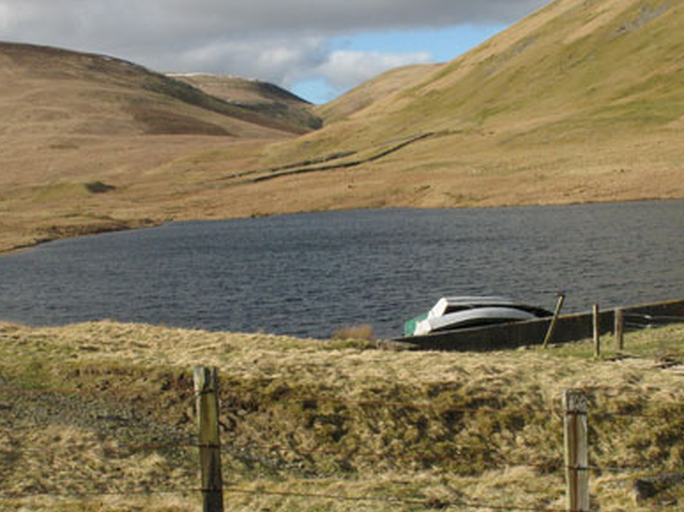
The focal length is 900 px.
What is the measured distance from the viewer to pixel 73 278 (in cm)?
6862

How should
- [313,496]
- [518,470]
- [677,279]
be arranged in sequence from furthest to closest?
[677,279], [518,470], [313,496]

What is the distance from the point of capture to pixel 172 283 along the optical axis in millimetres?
62674

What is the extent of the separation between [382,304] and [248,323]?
7.64m

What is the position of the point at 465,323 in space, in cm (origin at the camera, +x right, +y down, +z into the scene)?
(423, 233, 3083)

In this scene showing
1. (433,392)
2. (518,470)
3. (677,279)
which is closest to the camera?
(518,470)

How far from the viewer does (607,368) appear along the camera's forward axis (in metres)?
21.4

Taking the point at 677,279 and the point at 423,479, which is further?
the point at 677,279

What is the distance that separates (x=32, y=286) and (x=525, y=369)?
50.9 metres

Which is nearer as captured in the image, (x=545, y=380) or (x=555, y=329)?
(x=545, y=380)

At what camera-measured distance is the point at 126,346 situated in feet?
78.7

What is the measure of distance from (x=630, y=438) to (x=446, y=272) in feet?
135

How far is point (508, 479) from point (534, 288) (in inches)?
1450

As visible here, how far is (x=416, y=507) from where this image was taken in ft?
41.4

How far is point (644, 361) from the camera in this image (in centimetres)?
2360

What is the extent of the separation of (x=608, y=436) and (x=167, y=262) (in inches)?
2484

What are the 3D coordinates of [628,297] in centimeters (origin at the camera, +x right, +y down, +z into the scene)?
(1447, 211, 4566)

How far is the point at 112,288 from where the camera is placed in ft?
201

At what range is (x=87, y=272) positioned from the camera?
71.2 metres

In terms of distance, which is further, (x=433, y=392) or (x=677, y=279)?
(x=677, y=279)

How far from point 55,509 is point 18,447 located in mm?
3321

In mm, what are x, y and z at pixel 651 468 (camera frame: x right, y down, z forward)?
(5556, 3825, 16031)

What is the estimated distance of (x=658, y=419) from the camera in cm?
1759
